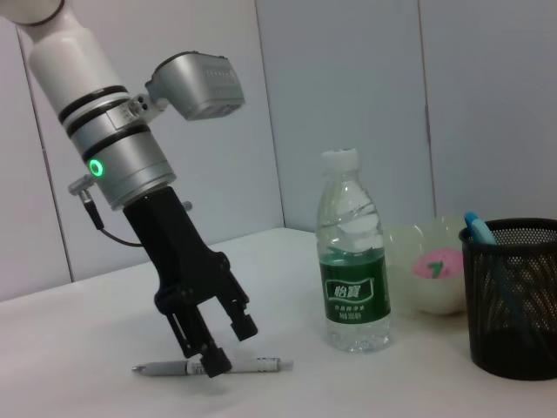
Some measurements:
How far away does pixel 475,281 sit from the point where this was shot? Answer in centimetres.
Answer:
Roughly 39.8cm
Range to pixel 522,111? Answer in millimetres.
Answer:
Roughly 572mm
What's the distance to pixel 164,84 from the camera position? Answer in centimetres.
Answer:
Roughly 38.9cm
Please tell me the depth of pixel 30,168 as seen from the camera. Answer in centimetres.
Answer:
Roughly 80.3cm
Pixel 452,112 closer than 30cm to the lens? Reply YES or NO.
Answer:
NO
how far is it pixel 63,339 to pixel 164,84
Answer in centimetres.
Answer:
Roughly 35.4cm
